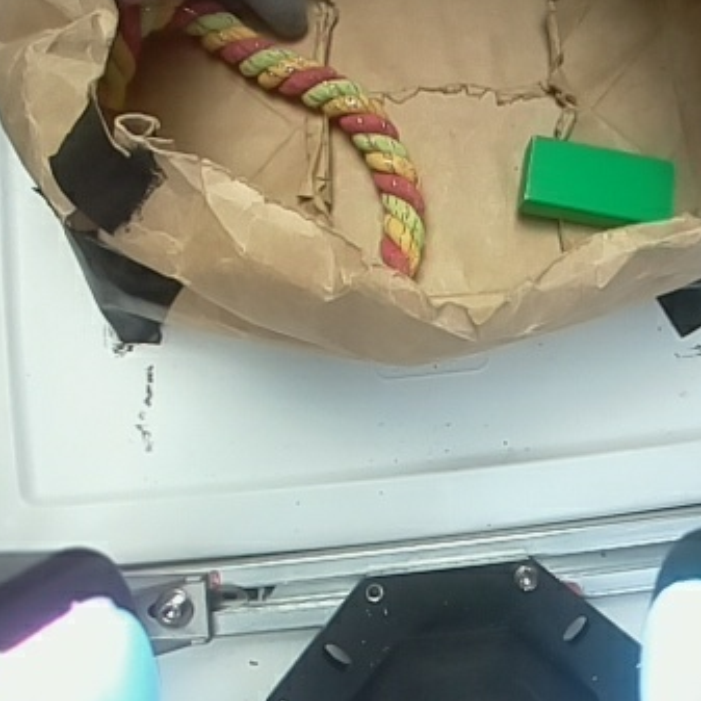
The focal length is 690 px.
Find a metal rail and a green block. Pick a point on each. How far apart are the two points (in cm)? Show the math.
Metal rail: at (616, 539), depth ≈ 28.1 cm
Green block: at (598, 182), depth ≈ 27.9 cm
Gap across the image ≈ 14.7 cm
Depth gap = 28.1 - 27.9 = 0.2 cm
Straight-line distance = √(gap across the image² + depth gap²) = √(14.7² + 0.2²) = 14.7 cm
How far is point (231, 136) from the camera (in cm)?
29.6
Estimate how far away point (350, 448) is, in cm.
28.8
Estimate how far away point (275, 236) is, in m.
0.172
